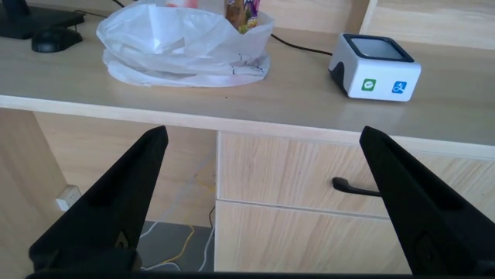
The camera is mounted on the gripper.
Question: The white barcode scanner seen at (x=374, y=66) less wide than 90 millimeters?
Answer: No.

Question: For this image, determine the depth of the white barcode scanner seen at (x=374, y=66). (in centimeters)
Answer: 34.6 centimeters.

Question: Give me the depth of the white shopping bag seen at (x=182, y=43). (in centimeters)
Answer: 27.0 centimeters.

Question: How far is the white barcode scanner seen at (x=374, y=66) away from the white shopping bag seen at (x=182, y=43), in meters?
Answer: 0.256 meters.

